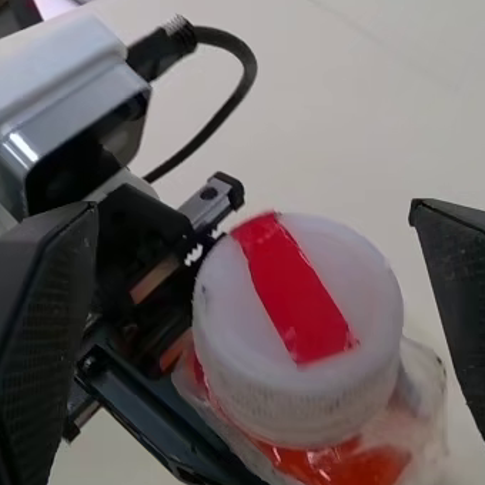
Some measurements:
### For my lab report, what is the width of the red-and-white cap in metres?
0.039 m

